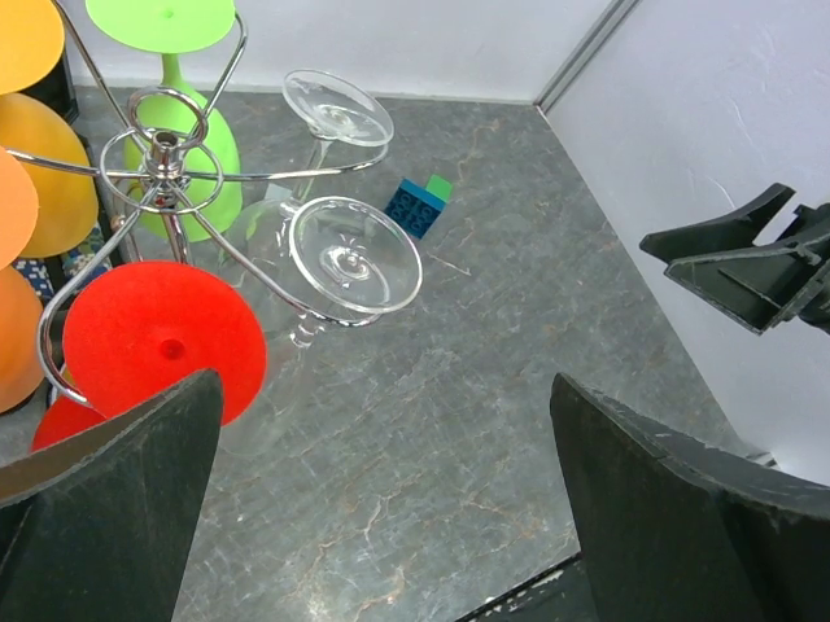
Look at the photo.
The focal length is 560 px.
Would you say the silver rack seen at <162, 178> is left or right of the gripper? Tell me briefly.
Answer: Left, no doubt.
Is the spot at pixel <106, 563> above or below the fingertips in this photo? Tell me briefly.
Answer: The spot at pixel <106, 563> appears below the fingertips in the photo.
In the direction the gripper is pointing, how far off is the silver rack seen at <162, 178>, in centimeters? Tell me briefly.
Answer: The silver rack seen at <162, 178> is 13.8 cm ahead.
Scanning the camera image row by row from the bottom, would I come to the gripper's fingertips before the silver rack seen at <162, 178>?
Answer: Yes.
